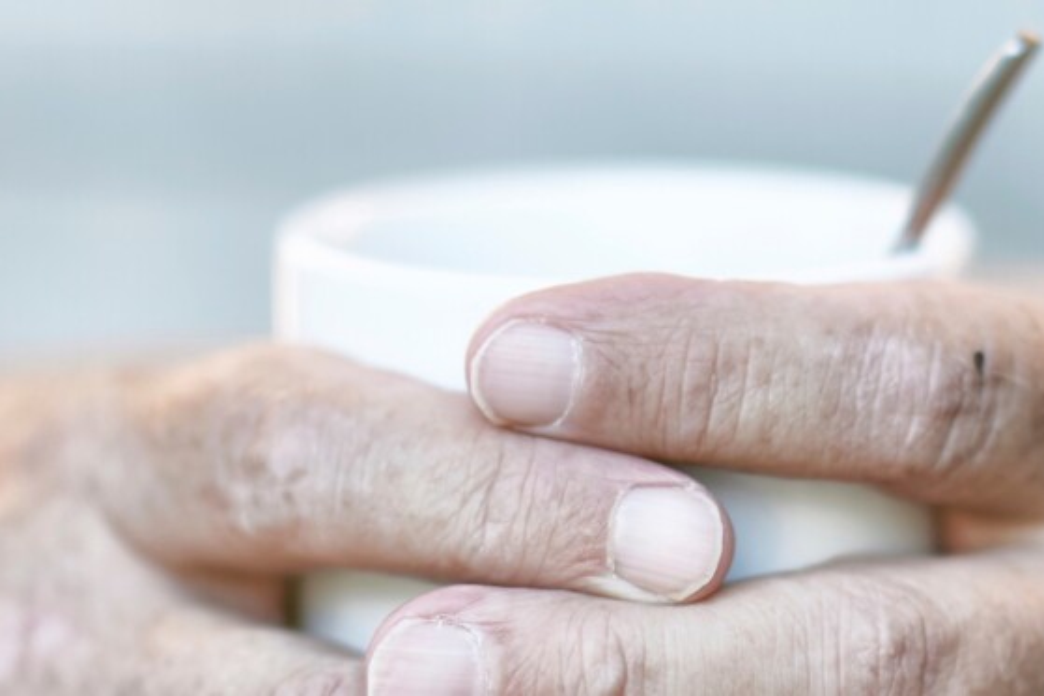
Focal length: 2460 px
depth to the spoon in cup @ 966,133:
30.5 cm.
